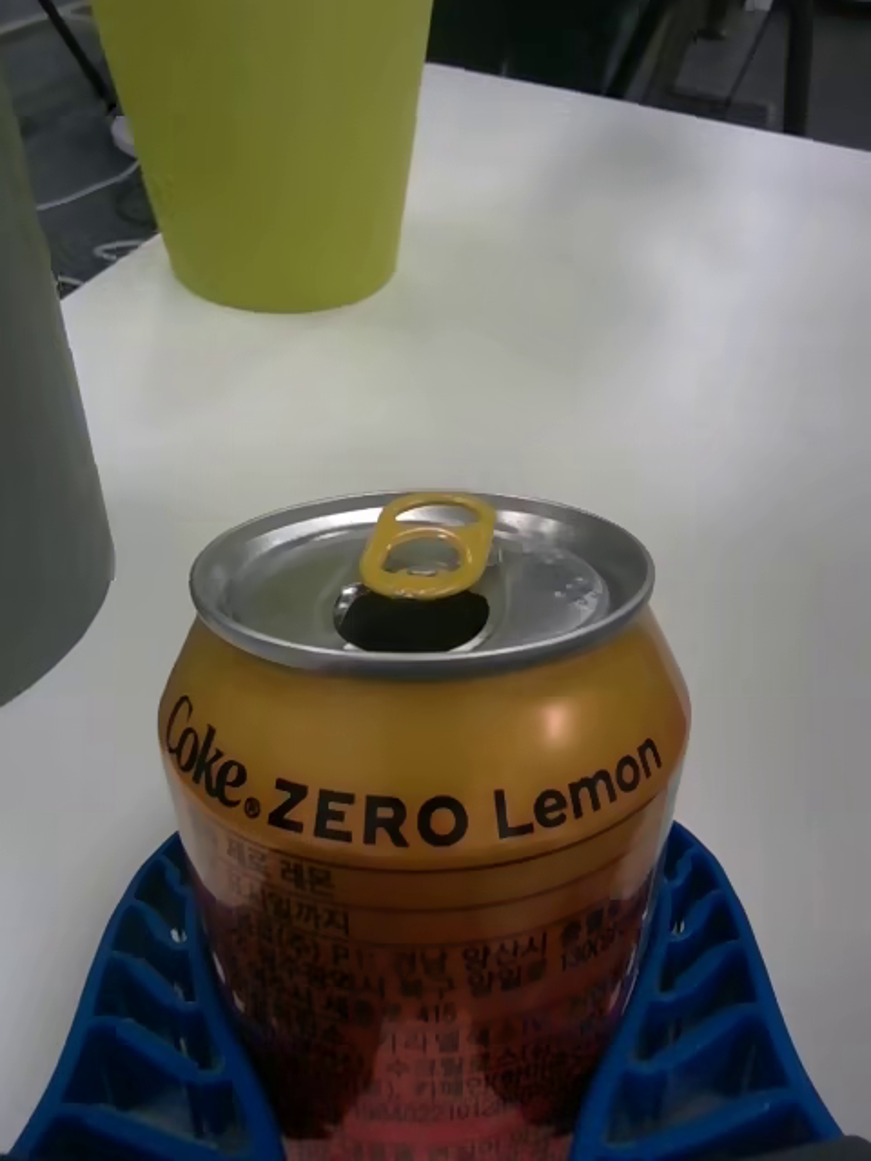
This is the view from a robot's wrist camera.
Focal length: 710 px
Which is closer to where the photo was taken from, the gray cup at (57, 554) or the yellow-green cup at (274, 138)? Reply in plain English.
The gray cup is nearer.
